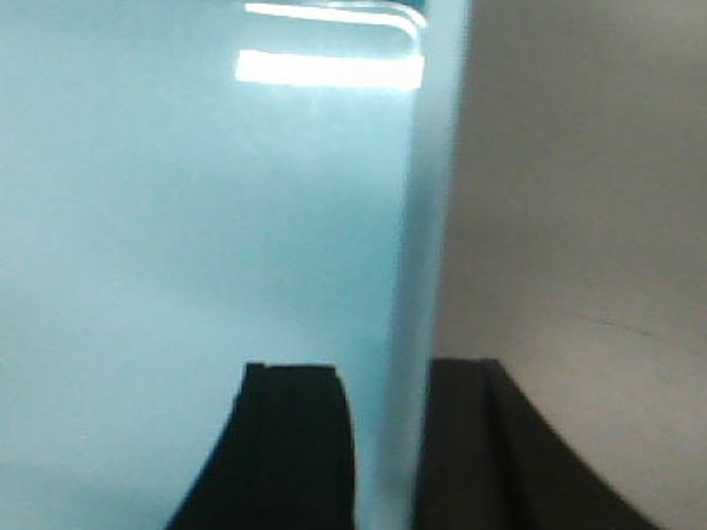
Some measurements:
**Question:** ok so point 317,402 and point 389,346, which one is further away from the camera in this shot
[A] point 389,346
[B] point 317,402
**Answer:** [A]

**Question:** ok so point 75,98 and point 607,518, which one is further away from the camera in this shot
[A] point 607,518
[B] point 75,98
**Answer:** [B]

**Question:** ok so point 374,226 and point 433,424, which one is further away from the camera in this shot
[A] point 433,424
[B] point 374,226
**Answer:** [B]

